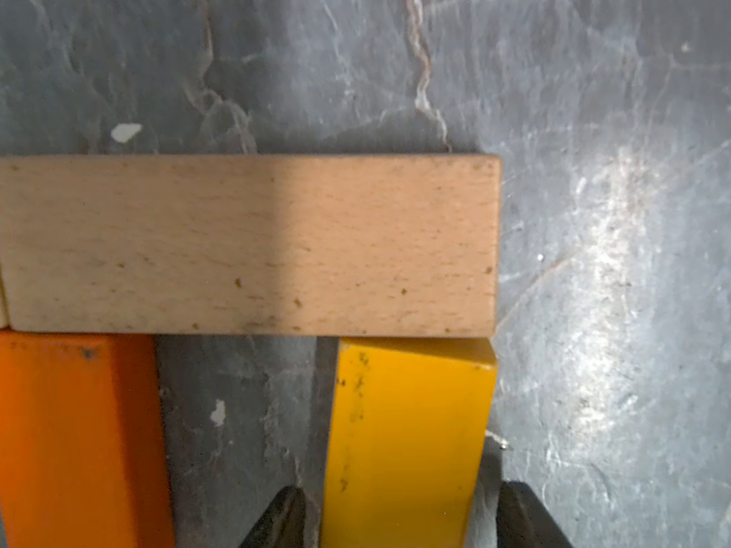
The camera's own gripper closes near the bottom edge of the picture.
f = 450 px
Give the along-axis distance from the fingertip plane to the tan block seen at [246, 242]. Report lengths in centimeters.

1.0 centimeters

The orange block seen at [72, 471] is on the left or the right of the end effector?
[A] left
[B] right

A

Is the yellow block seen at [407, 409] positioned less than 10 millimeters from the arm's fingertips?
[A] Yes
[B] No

B

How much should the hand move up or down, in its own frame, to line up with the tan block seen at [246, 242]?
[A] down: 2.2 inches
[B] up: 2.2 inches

B

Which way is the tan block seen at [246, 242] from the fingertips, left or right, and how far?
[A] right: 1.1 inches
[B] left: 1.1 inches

B

